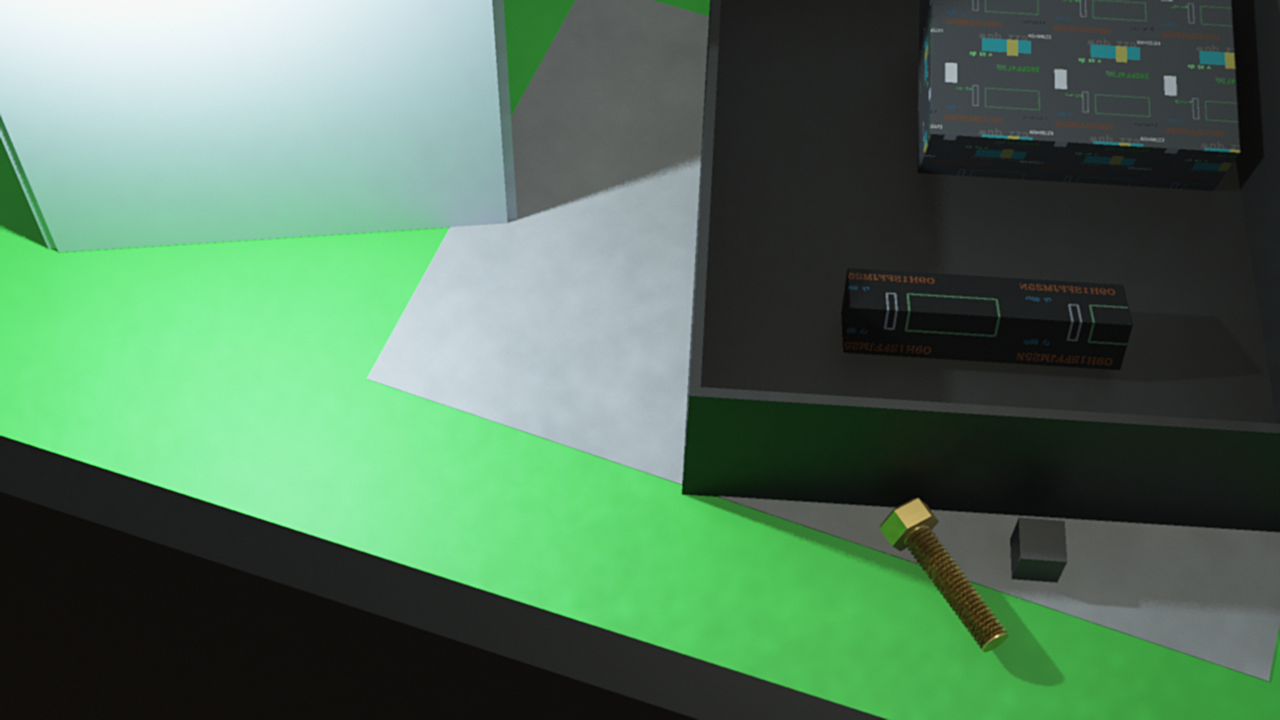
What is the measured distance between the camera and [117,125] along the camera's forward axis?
1.149 metres

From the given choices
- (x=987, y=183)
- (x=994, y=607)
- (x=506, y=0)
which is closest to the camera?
(x=994, y=607)

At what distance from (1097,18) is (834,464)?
0.409 m

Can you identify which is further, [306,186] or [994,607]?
[306,186]

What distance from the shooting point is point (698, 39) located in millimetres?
1375

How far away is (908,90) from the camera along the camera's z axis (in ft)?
4.420

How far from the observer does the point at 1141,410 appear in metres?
1.193

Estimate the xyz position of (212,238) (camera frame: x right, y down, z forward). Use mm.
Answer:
(-301, -85, 1255)

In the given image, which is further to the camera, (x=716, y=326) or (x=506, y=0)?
(x=506, y=0)

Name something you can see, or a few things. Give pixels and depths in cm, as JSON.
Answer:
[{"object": "cube", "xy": [1038, 550], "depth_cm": 110.4}]

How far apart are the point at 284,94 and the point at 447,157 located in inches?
4.81

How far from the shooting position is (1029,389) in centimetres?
120.1

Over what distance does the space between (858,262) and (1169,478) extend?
27.3 cm

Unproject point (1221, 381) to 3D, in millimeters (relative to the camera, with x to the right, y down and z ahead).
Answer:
(394, 15, 1207)

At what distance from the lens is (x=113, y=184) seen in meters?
1.197

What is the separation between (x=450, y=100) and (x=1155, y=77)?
49.9 centimetres

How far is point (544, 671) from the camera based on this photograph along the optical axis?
580 mm

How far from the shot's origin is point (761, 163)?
1.305 metres
